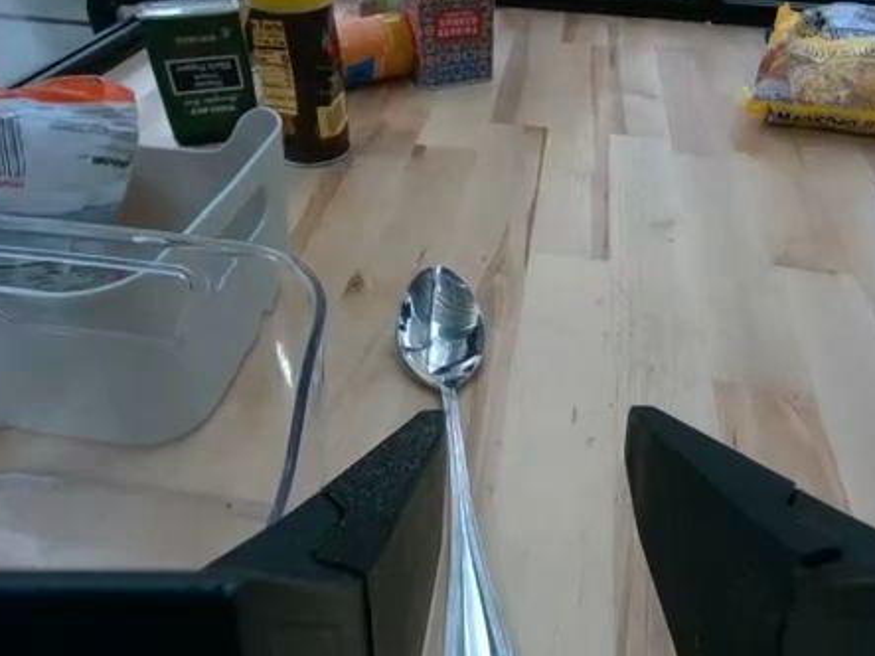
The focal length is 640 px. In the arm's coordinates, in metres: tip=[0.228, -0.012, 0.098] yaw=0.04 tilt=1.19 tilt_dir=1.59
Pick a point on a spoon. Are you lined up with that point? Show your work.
Spoon: at (439, 336)
Spot straight below the gripper: below the picture
Error right in the picture ≈ -0.024 m
Error up in the picture ≈ 0.130 m
Picture right, in the arm's axes = (cos(yaw), sin(yaw)) = (cos(0.04), sin(0.04)) = (0.999, 0.040)
Picture up, in the arm's axes = (-sin(yaw), cos(yaw)) = (-0.040, 0.999)
Move = error right × picture right + error up × picture up = -0.024 × (0.999, 0.040) + 0.130 × (-0.040, 0.999) = (-0.029, 0.129) m
Goal = tip + move = (0.228, -0.012) + (-0.029, 0.129) = (0.199, 0.117) m
Distance to move = √((-0.029)² + 0.129²) = 0.132 m
Lined up (within 0.02 m)? 0.132 ≥ 0.02, so no
